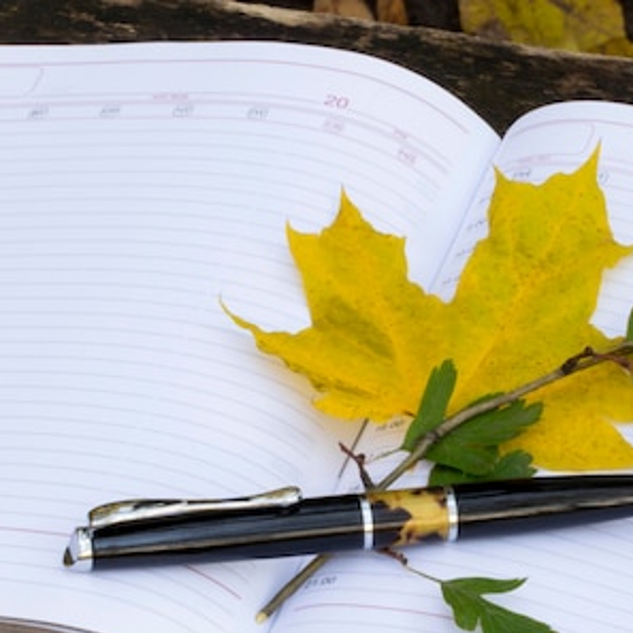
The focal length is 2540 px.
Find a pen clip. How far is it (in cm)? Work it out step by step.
Pixel: (186, 508)
Endpoints: (90, 516), (301, 497)
Size in pixels = √((301 - 90)² + (516 - 497)²) = 212 px
Real size ≈ 4.3 cm
Distance from the camera = focal length × real size / size in pixels = 2540 × 4.3 / 212 = 51.5 cm
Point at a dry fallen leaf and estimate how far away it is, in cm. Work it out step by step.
Pixel: (478, 325)
Endpoints: (239, 320), (606, 337)
Size in pixels = √((606 - 239)² + (337 - 320)²) = 367 px
Real size ≈ 7.9 cm
Distance from the camera = focal length × real size / size in pixels = 2540 × 7.9 / 367 = 54.7 cm
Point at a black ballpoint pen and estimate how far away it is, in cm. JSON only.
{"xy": [371, 518], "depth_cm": 52.1}
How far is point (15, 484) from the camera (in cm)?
53.5
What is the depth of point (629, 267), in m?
0.565
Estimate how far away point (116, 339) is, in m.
0.553
